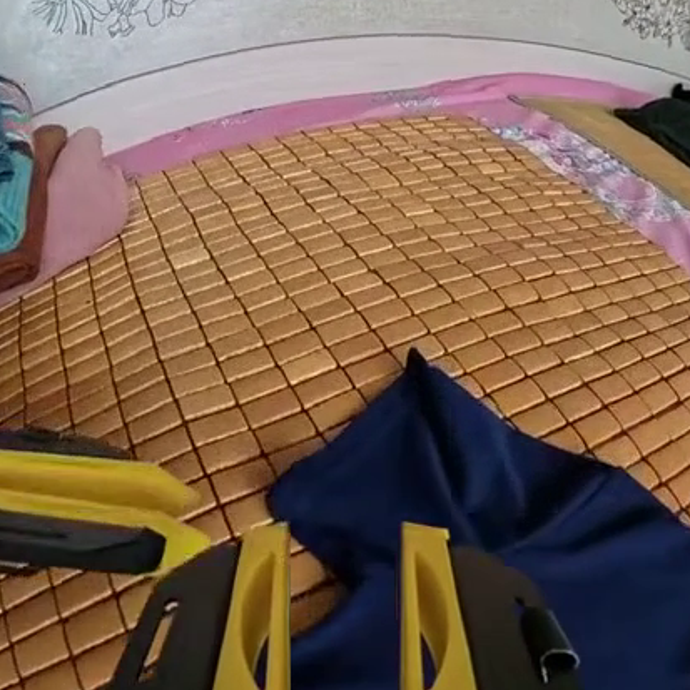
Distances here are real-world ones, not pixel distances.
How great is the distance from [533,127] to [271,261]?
66.2 centimetres

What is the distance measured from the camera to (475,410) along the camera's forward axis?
1.157 ft

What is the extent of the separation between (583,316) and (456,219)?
19.9cm

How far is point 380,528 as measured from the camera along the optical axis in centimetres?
28.9

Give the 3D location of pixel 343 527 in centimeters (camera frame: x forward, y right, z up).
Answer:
(29.1, -0.1, -11.8)

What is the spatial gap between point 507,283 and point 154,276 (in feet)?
1.218

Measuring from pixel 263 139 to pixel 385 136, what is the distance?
0.626 ft

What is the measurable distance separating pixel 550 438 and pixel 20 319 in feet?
1.825

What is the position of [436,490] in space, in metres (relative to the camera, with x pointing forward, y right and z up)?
(0.306, 0.064, -0.096)

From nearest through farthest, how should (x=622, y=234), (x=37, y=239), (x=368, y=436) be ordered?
1. (x=368, y=436)
2. (x=37, y=239)
3. (x=622, y=234)

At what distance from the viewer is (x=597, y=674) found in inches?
8.69

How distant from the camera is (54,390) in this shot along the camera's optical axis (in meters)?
0.396

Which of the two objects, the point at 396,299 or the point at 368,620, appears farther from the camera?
the point at 396,299

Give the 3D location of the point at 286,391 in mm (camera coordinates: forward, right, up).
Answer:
(382, -47, -37)

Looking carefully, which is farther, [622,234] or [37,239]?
[622,234]

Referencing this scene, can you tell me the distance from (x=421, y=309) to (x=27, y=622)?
422 millimetres

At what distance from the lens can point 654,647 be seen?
23.1 centimetres

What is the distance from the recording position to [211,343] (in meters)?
0.424

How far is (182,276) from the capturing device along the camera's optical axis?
1.640 ft

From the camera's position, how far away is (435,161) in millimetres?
702

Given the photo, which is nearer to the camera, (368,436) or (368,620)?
(368,620)

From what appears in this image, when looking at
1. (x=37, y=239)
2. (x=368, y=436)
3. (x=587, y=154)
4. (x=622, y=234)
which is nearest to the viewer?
(x=368, y=436)

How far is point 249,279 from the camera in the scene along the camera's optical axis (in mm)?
489
